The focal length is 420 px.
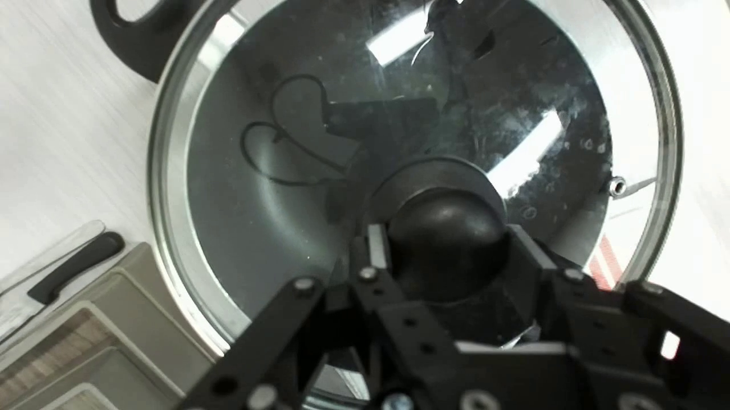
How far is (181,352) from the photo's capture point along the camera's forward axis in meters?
0.328

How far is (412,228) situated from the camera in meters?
0.147

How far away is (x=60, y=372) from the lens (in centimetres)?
32.3

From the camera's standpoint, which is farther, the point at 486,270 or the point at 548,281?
the point at 486,270

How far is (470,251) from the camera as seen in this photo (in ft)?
0.485

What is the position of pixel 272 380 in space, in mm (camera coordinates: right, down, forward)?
(-19, 36, 87)

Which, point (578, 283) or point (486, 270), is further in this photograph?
point (486, 270)

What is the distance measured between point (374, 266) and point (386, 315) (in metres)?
0.034

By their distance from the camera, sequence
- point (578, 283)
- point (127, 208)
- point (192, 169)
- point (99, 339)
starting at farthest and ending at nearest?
1. point (127, 208)
2. point (99, 339)
3. point (192, 169)
4. point (578, 283)

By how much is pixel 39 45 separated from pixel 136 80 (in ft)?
0.234

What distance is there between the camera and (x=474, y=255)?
149 millimetres

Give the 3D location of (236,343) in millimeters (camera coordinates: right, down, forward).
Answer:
(-30, 31, 95)

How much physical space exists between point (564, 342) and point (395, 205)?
0.072 meters

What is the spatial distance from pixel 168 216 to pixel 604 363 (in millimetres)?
183

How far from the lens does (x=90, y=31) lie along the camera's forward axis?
0.311m

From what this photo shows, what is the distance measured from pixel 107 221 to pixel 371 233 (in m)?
0.301

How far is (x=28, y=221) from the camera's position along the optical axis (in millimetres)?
356

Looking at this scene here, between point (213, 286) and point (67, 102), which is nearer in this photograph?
point (213, 286)

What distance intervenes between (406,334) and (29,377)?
1.254 ft

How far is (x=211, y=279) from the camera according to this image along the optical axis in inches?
8.14

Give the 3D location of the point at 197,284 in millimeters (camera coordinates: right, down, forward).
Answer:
(-83, 38, 206)

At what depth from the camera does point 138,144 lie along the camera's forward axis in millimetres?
339

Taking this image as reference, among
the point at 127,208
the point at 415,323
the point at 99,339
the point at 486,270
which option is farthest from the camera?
the point at 127,208
